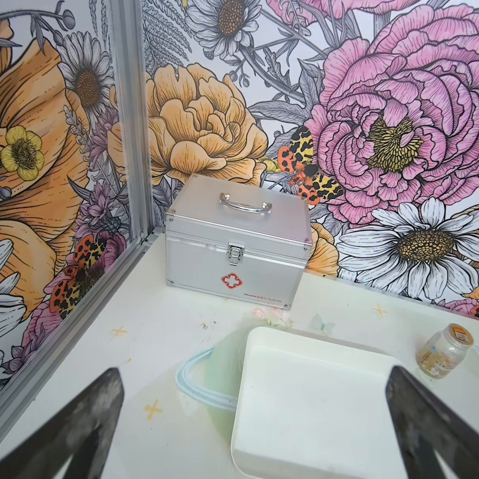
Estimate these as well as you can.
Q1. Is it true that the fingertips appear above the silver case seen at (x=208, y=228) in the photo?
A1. No.

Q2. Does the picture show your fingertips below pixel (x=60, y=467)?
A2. No.

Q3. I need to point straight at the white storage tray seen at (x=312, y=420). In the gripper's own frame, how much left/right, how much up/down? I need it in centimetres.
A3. 8 cm right, 32 cm down.

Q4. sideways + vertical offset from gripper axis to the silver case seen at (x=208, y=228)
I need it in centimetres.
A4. 8 cm left, 11 cm down.

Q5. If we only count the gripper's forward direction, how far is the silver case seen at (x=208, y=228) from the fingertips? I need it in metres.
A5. 0.34 m.

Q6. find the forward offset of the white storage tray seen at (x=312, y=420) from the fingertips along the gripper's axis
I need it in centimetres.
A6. 17 cm.

